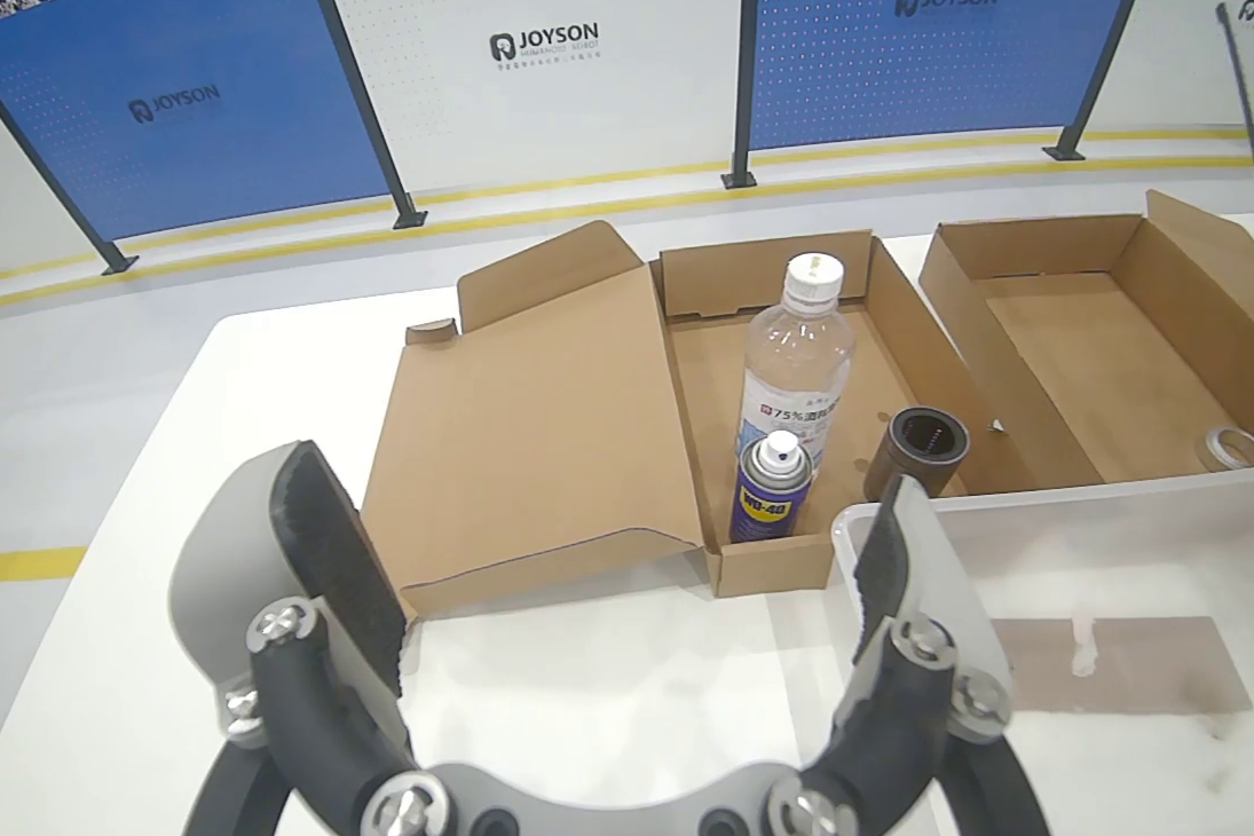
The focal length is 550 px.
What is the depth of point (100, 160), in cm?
220.5
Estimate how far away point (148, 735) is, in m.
0.354
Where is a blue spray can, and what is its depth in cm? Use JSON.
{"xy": [767, 488], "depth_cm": 32.1}
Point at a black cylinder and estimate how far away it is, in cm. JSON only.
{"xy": [919, 451], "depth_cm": 35.2}
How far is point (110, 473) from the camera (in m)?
1.617
